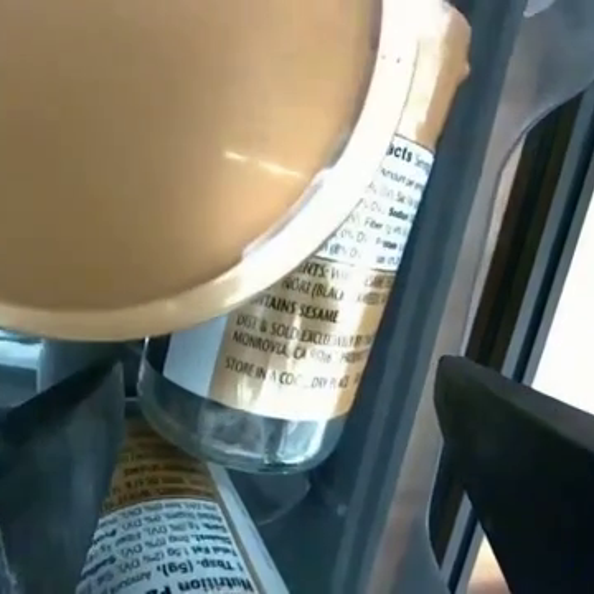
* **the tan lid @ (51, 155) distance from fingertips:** 65 mm
